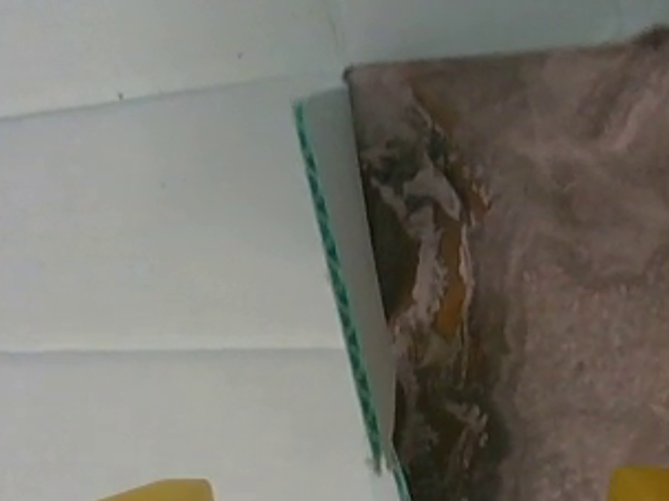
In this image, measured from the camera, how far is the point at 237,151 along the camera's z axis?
0.129 m

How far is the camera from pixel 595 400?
11.5 cm

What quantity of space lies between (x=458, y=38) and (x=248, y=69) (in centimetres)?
3.2

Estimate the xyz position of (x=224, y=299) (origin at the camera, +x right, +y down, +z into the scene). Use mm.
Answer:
(-17, 7, 136)

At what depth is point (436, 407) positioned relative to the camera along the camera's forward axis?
0.125 meters

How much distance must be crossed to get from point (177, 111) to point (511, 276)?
0.182 ft

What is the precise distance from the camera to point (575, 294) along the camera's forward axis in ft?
0.370

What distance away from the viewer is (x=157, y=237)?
0.453ft

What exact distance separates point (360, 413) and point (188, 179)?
0.044 meters

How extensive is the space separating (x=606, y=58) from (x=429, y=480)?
66 mm

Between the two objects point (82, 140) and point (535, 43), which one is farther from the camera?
point (82, 140)

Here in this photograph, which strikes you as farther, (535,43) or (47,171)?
(47,171)

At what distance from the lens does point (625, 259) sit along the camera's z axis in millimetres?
109

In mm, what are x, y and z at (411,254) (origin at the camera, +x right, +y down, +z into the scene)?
(11, 1, 121)

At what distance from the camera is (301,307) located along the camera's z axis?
131mm

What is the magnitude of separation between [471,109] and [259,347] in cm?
5.0

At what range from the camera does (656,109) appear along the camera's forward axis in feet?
0.336

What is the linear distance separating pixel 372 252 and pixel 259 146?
0.074 ft

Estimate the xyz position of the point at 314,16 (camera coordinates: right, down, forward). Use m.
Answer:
(-0.003, -0.032, 0.118)

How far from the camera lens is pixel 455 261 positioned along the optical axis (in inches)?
4.67

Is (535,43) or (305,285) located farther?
(305,285)
